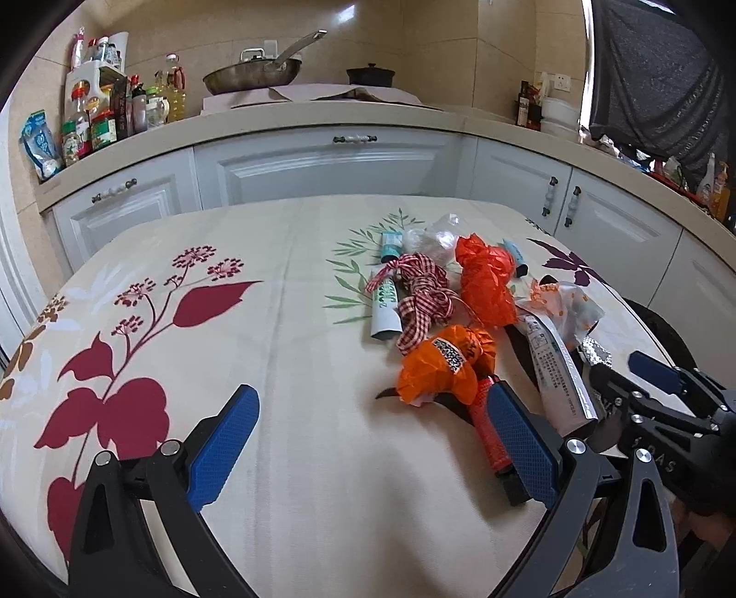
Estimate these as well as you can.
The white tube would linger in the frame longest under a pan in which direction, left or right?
right
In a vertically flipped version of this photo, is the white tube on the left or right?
right
